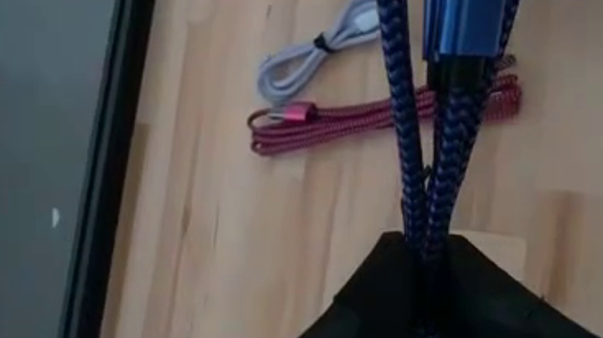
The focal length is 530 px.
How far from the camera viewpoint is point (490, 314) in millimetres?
69

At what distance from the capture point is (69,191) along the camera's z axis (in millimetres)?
1828

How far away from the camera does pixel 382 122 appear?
11.79 inches

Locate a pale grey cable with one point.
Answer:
(319, 51)

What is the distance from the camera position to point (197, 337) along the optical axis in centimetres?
36.1

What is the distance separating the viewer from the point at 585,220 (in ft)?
0.795

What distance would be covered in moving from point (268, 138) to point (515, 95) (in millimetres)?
152

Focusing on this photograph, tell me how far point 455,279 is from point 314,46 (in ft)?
0.869

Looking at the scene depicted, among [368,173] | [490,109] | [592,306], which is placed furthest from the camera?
[368,173]

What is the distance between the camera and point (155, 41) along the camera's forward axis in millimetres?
419

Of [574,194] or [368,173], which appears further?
[368,173]

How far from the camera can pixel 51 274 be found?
182.3 cm

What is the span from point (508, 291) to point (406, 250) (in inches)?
0.88

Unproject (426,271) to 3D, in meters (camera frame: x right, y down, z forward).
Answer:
(0.023, 0.019, 0.094)

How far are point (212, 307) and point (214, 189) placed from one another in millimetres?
78

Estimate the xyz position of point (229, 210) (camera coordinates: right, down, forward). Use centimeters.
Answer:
(-4.6, 2.8, 36.1)

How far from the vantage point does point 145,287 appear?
392 millimetres

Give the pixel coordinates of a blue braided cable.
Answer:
(429, 87)

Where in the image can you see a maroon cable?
(377, 120)

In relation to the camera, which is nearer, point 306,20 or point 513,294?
point 513,294
